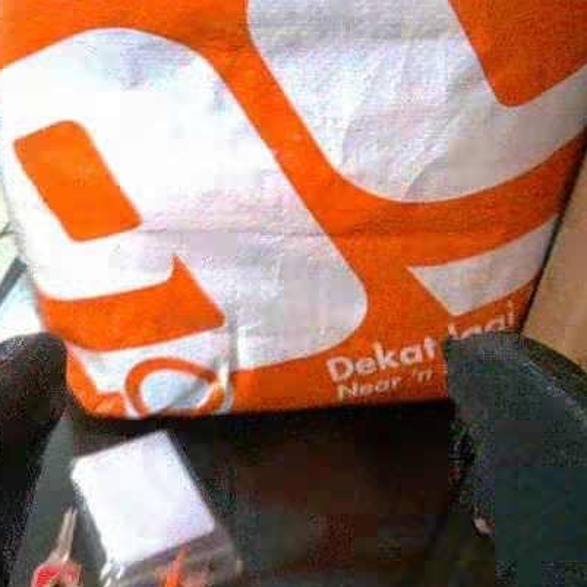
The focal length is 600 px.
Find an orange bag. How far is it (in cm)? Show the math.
Position in the image: (290, 167)
Opposite edges: (5, 183), (570, 183)
Apparent span = 570 − 5 = 565 px
Actual span ≈ 25.3 cm
Depth = focal length × actual span / apparent span = 600 × 25.3 / 565 = 26.9 cm
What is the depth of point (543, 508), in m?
0.075
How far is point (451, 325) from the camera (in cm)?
30.1
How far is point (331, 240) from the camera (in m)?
0.277
